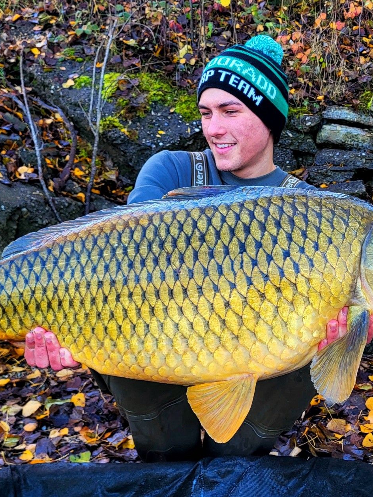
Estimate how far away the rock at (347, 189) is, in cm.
320.9
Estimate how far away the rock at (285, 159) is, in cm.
335.0
